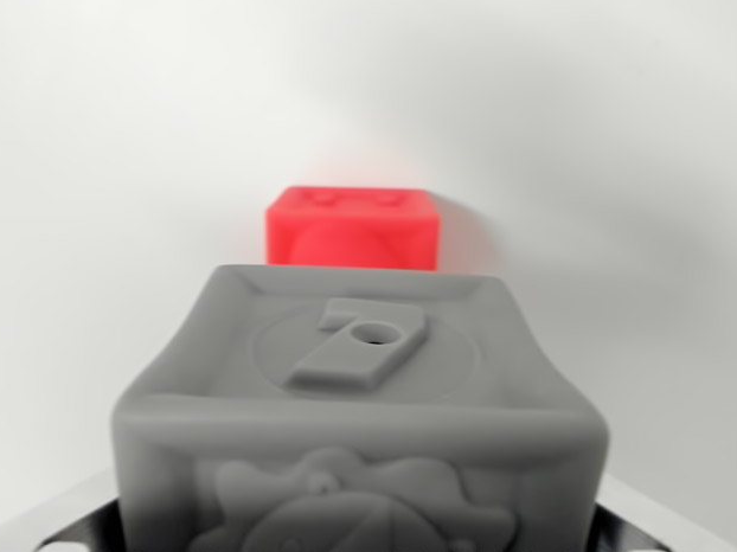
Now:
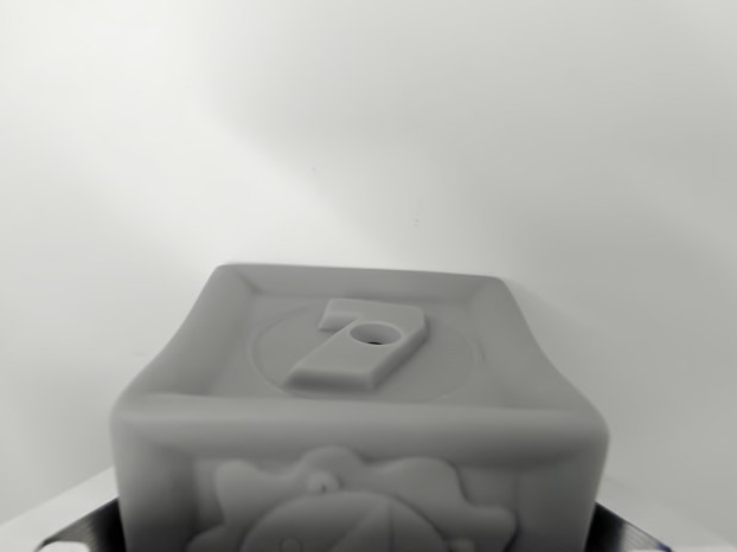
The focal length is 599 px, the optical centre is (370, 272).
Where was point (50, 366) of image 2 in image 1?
[582, 84]
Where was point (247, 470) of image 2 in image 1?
moved
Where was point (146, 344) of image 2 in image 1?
[634, 60]
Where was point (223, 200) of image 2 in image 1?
out of view
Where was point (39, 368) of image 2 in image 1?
[576, 86]
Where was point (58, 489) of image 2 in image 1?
[582, 161]
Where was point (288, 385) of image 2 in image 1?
moved
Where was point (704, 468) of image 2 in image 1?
out of view
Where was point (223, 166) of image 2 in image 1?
out of view
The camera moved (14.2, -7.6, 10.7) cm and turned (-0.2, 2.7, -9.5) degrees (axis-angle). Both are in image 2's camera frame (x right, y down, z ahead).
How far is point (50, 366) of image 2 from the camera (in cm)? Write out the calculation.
In image 1: (582, 84)
Lens distortion: small
Corrected for the turn = (582, 84) rotated by (0.2, -2.7, 9.5) degrees = (579, 120)
Disparity in x = 579 - 50 = 529 px
Pixels from centre = 579 - 370 = 209 px
Depth = (focal length * move right - pixels from centre * move ahead) / disparity = (599 * 14.2 - 209 * 10.7) / 529 = (8505.8 - 2236.3) / 529 = 6269.5 / 529 = 11.9 cm
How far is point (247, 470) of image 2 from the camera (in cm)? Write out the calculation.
In image 1: it moved, so can't triangulate
Depth by eye ~ 6.8 cm
